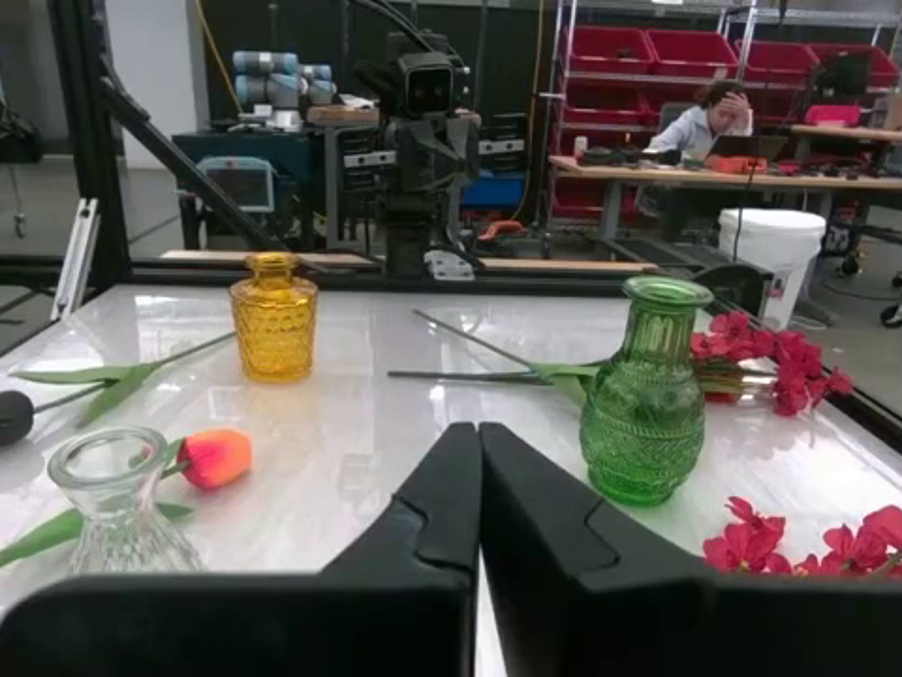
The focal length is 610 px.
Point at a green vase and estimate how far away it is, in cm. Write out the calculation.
Position in the image: (641, 414)
Edges: (638, 505), (651, 277)
Size in pixels = √((651 - 638)² + (505 - 277)²) = 228 px
Physical size ≈ 13.6 cm
Depth = focal length · physical size / size in pixels = 610 · 13.6 / 228 = 36.4 cm
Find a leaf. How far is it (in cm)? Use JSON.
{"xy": [94, 375], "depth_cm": 46.1}
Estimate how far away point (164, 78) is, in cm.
462.3
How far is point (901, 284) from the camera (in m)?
3.839
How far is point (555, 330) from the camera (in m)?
0.651
